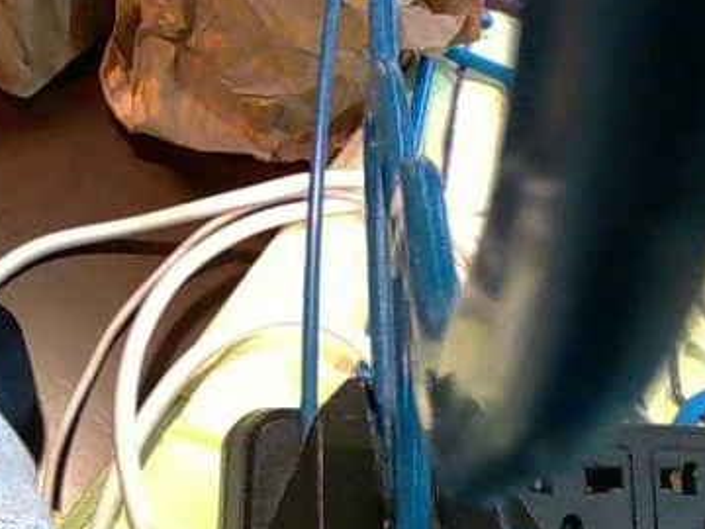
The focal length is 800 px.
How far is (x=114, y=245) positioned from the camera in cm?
26.9

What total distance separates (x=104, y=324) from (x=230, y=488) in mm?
106

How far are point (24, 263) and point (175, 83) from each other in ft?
0.26

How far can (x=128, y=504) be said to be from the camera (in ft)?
0.65

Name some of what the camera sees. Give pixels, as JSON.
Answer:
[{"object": "blue wires", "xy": [376, 122]}]

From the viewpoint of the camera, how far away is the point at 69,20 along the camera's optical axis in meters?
0.28

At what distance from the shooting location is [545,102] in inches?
2.53

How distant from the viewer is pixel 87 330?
0.830 ft

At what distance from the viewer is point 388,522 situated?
0.08 m

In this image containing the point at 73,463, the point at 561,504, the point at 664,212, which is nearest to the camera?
the point at 664,212

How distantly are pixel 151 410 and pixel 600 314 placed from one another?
0.17m

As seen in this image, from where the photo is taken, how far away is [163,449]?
0.21 meters

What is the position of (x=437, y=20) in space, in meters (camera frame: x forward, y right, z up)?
(0.275, 0.030, 0.084)

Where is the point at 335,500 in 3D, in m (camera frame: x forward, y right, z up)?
(0.077, -0.002, -0.023)

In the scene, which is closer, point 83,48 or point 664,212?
point 664,212

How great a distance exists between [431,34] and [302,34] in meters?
0.06

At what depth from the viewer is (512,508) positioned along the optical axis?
0.08m

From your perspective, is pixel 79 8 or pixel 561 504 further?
pixel 79 8
